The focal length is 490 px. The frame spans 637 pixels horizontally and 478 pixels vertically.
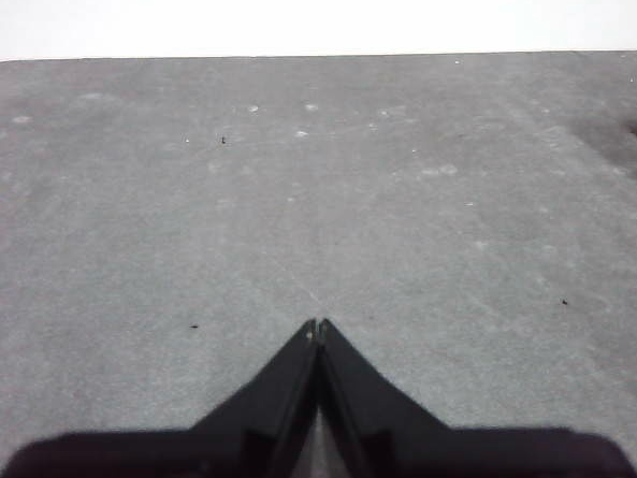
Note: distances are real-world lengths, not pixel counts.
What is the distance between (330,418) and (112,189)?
0.350 m

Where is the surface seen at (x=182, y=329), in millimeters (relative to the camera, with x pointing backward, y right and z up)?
(-277, -77, -51)

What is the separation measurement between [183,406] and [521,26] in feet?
2.350

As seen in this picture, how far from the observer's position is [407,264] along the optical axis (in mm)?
325

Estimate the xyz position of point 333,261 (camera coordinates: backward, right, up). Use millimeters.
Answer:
(-328, 10, -15)

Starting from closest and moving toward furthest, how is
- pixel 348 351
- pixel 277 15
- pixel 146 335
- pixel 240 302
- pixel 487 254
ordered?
pixel 348 351, pixel 146 335, pixel 240 302, pixel 487 254, pixel 277 15

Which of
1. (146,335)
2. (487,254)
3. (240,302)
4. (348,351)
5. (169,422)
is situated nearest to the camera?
(348,351)

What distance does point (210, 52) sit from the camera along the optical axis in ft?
2.299

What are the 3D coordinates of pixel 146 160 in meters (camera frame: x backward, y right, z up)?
(-0.444, -0.156, 0.071)

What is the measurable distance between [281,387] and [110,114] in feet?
1.684

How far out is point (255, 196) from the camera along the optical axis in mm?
395

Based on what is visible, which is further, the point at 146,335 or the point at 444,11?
the point at 444,11

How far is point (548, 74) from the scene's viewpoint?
64.7 cm

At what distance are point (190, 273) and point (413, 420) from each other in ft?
0.834

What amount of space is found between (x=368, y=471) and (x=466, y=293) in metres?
0.247

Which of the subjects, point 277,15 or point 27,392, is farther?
point 277,15

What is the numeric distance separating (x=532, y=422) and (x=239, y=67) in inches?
22.94

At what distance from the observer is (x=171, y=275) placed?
314 mm

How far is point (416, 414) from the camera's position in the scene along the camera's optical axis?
0.084 meters

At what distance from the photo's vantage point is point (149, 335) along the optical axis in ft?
0.894

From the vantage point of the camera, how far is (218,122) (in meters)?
0.516

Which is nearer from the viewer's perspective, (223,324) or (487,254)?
(223,324)

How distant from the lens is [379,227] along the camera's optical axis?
1.183ft
